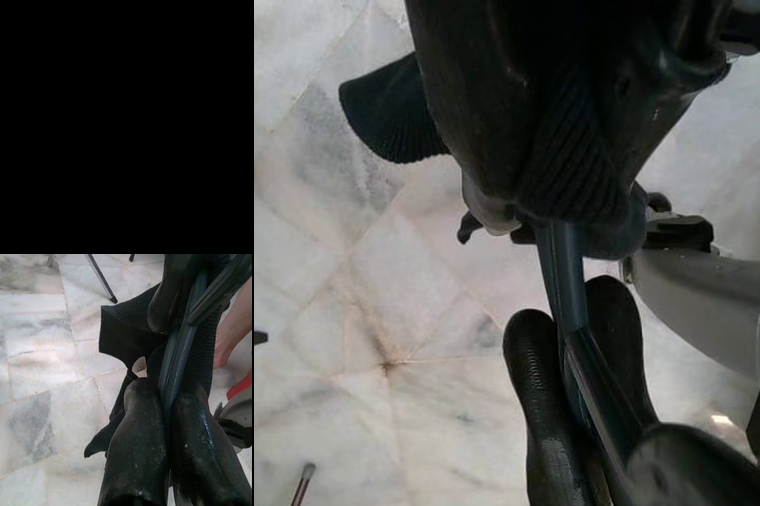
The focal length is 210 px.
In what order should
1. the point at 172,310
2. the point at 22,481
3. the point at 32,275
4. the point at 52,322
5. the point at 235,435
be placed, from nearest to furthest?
the point at 172,310 < the point at 235,435 < the point at 22,481 < the point at 52,322 < the point at 32,275

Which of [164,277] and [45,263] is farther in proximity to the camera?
[45,263]

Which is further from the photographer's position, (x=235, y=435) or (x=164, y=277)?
(x=235, y=435)

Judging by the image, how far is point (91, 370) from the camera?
890 millimetres

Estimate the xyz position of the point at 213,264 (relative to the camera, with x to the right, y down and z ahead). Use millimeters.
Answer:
(30, -40, 69)

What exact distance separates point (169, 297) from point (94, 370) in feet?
2.698

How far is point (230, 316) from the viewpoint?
65.4cm

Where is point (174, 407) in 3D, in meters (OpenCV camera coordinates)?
(0.017, 0.010, 0.073)

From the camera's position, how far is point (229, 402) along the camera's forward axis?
430 mm

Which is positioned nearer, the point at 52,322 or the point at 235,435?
the point at 235,435

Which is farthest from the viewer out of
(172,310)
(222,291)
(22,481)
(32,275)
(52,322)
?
(32,275)

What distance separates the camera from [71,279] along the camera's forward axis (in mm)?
1119

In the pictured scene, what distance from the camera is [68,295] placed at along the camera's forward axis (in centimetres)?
107.0

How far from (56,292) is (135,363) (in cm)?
107.2

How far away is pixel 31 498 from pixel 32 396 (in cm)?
34.9

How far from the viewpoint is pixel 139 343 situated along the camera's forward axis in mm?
141

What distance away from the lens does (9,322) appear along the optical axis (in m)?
0.988

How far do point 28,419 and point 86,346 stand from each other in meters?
0.375

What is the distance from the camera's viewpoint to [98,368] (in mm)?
899

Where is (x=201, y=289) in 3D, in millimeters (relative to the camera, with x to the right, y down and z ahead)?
(27, -32, 73)

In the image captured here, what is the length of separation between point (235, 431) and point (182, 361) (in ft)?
1.352

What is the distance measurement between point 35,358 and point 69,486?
0.527m

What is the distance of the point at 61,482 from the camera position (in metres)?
0.697
